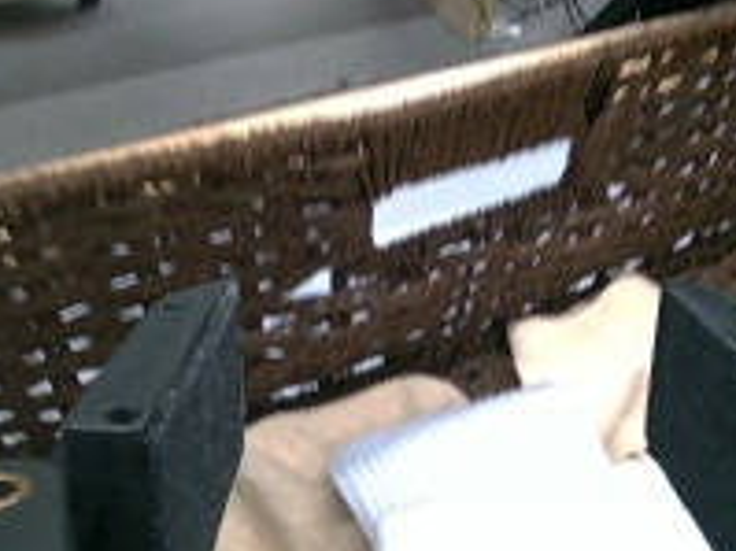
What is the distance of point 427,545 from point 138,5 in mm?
1822

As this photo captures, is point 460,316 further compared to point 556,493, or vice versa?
point 460,316

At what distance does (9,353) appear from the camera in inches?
8.15

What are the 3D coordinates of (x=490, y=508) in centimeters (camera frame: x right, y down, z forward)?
(3.1, 5.9, 20.1)

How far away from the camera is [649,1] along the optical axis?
52.87 inches

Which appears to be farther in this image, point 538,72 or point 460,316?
point 460,316

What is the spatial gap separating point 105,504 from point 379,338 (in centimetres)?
20.4

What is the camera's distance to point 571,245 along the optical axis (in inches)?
11.36

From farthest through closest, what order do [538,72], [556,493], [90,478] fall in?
[538,72] > [556,493] > [90,478]

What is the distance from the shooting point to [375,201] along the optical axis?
237 millimetres

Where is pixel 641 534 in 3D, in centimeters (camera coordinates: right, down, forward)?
(6.9, 6.5, 20.0)

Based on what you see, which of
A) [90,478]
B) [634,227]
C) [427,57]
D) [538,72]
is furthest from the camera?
[427,57]

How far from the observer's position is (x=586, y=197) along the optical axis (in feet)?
0.93

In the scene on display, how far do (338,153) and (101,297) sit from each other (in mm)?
74

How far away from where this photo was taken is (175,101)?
5.054 feet

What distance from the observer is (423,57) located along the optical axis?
1684 mm

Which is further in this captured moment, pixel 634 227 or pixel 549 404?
pixel 634 227

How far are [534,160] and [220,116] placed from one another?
130.9cm

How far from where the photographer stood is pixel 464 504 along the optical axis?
0.20m

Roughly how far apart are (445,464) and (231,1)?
1778 millimetres

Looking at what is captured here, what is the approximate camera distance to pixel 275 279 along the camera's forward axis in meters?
0.24

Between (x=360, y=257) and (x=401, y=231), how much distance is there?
0.02 metres

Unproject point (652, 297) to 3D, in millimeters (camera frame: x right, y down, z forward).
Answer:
(110, 9, 309)
